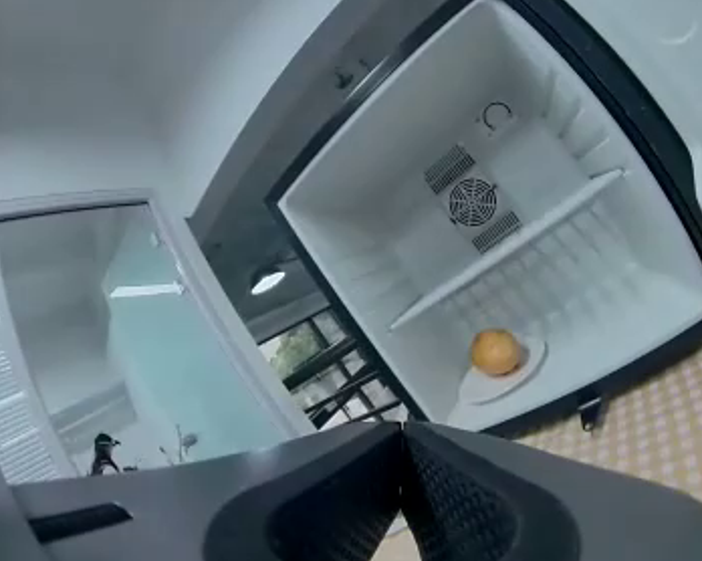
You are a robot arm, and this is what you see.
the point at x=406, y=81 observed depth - 32.4 centimeters
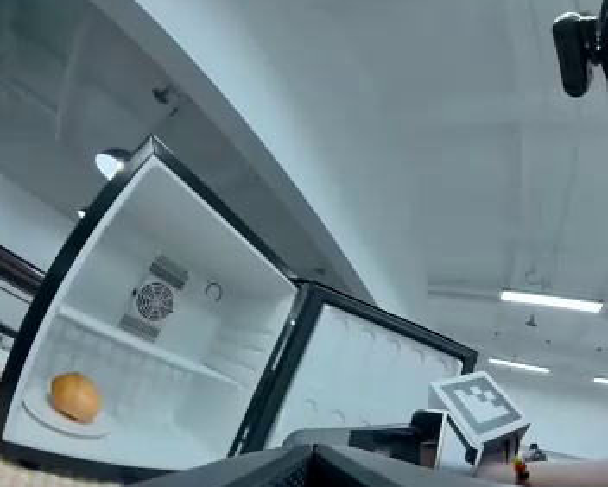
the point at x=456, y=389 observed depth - 17.0 centimeters
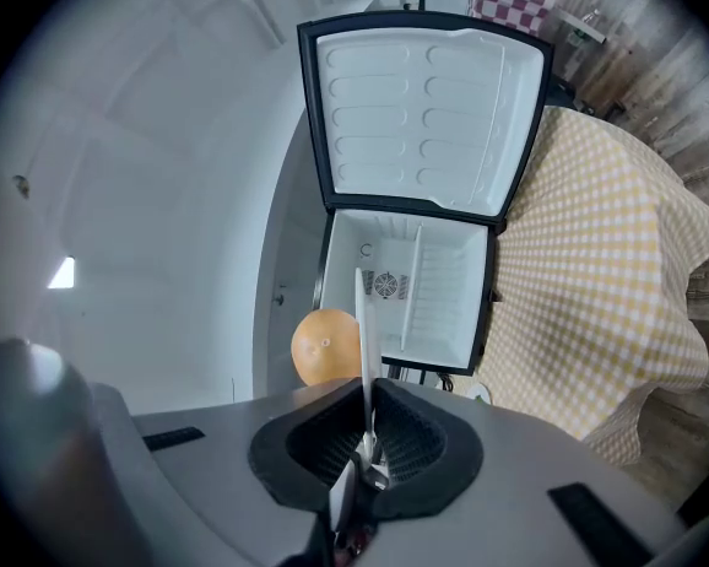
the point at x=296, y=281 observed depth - 345.4 centimeters
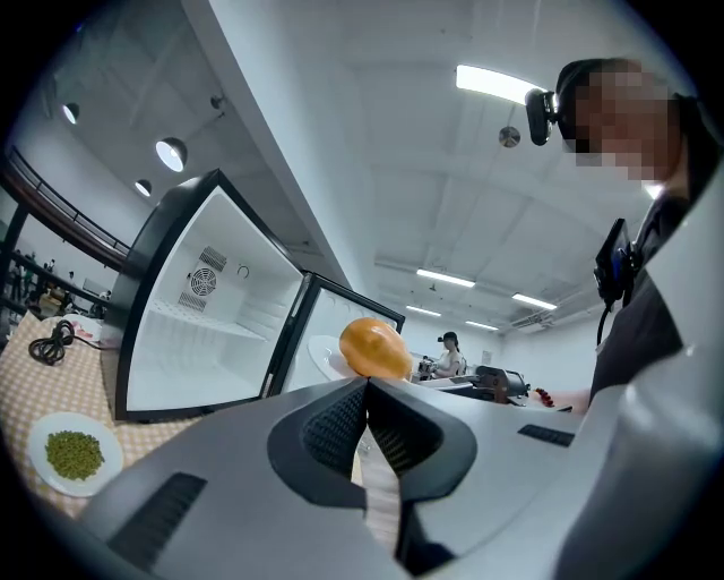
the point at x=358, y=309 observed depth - 63.7 centimeters
